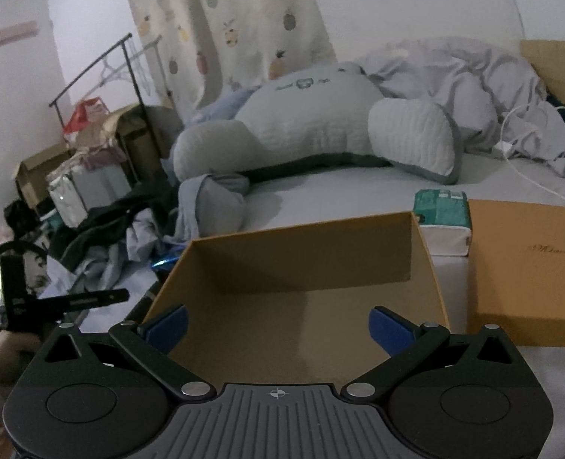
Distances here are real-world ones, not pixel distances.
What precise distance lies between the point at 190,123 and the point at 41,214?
1.114 meters

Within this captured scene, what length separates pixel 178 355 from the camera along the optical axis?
30.1 centimetres

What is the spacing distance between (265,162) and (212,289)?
18.17 inches

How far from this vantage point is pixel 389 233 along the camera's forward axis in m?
0.316

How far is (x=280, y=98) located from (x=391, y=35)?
81.8cm

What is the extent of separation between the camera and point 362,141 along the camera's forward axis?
0.679 meters

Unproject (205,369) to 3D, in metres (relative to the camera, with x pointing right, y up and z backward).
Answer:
(-0.101, -0.182, -0.327)

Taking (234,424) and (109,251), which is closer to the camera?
(234,424)

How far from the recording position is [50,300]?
218 mm

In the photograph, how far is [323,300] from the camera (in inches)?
14.80

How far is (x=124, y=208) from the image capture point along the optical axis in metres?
0.658

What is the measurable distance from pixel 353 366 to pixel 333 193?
0.447 meters

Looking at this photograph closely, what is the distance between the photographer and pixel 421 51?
81.5 centimetres

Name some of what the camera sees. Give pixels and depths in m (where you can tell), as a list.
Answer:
- green tissue pack (443,221): 0.369 m
- box lid (525,270)
- cardboard box (301,232): 0.338 m
- large pale plush cushion (319,128): 0.692 m

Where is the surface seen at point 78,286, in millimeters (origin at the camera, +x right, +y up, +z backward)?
(-478, -129, -525)

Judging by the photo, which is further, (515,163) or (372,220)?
(515,163)

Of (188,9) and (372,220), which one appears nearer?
(372,220)

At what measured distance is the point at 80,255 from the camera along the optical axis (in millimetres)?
548
